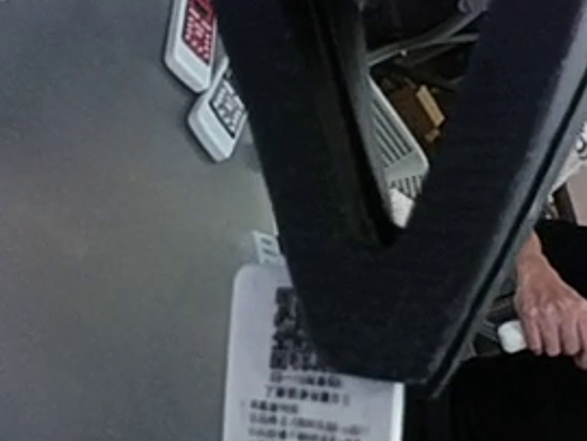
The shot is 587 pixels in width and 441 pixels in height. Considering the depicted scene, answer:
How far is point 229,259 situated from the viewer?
0.65 m

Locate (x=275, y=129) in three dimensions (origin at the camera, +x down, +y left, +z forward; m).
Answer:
(-0.011, 0.002, 0.088)

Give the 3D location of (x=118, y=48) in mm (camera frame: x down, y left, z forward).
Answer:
(-144, 150, 606)

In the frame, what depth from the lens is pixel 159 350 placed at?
0.52 m

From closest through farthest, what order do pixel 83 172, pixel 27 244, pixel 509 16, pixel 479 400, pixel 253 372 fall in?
pixel 509 16 < pixel 253 372 < pixel 27 244 < pixel 83 172 < pixel 479 400

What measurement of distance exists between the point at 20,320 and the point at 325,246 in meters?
0.37

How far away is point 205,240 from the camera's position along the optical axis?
62.3 centimetres

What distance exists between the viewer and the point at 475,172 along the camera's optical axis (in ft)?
0.25

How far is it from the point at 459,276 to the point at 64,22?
0.54 metres

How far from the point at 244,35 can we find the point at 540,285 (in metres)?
0.85

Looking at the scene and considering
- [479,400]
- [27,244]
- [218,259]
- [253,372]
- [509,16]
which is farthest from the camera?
[479,400]

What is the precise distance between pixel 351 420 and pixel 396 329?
14 millimetres

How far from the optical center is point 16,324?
0.41 m

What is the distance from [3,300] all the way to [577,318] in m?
0.67

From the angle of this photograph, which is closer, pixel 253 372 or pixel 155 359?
pixel 253 372

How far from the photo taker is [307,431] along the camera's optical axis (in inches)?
3.51

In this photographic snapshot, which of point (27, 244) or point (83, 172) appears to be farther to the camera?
point (83, 172)

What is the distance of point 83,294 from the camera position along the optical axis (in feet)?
1.55

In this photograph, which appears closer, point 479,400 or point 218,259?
point 218,259

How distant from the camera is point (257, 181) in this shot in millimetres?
749

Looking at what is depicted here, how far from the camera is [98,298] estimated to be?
482mm

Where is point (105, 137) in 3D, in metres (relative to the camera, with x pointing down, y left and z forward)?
(-0.061, 0.143, 0.549)

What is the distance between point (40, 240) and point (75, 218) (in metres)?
0.04
